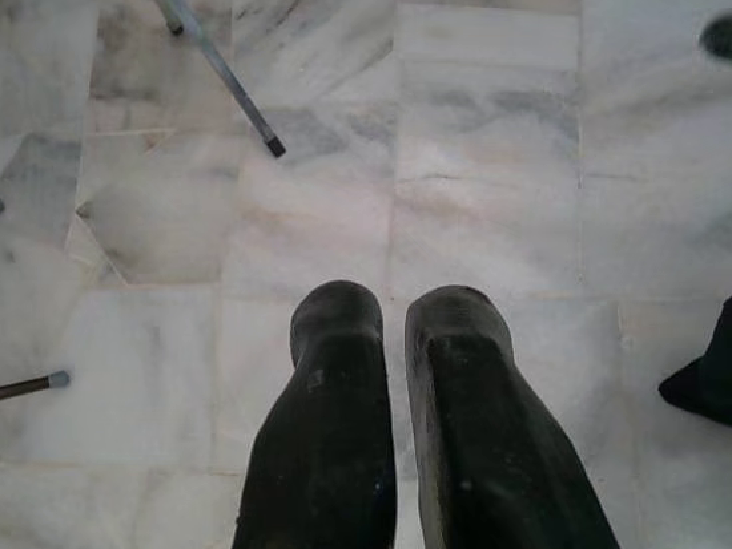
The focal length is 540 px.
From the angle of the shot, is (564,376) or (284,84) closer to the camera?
(564,376)

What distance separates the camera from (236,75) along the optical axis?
37.79 inches

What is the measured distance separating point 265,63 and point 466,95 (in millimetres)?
360

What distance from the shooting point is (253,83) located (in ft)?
3.108

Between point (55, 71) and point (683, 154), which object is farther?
point (55, 71)

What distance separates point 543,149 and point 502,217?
12.4cm

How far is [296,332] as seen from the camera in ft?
0.295

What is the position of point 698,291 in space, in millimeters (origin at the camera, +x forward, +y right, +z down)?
(706, 431, 23)

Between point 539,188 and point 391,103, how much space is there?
0.275m

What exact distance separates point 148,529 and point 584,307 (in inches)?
27.14

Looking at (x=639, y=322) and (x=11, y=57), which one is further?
(x=11, y=57)

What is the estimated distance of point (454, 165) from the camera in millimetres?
829

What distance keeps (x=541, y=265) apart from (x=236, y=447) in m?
0.504

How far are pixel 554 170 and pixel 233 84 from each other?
48.9cm

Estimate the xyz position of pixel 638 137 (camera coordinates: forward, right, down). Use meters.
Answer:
(0.788, 0.392, -0.198)

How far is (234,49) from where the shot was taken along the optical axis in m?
0.978

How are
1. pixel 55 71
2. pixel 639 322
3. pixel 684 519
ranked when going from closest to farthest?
1. pixel 684 519
2. pixel 639 322
3. pixel 55 71

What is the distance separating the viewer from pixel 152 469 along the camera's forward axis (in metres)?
0.788

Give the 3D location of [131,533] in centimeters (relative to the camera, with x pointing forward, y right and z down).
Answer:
(76.7, -34.2, 37.7)

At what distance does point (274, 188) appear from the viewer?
0.877 m

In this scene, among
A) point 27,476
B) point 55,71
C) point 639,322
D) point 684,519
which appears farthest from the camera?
point 55,71

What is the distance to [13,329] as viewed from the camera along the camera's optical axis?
90.0cm

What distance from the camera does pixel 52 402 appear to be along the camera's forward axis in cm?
85.2
